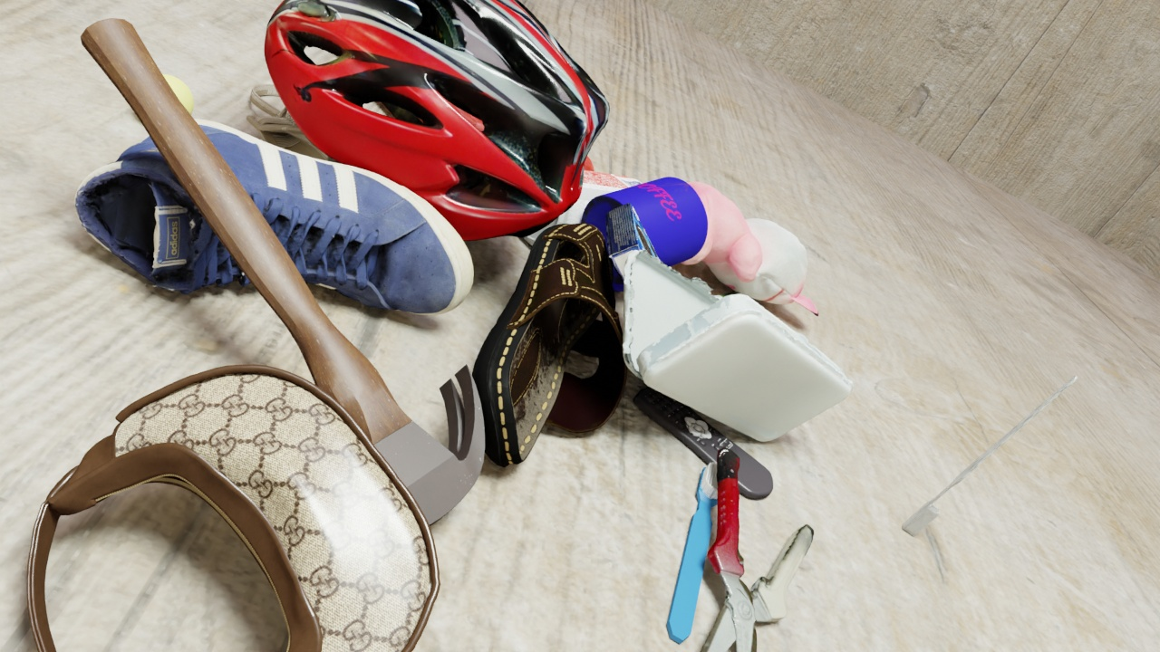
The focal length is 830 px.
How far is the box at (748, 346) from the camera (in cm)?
63.0
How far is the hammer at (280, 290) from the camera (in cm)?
44.9
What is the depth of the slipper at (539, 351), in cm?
58.5
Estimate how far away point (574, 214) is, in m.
0.770
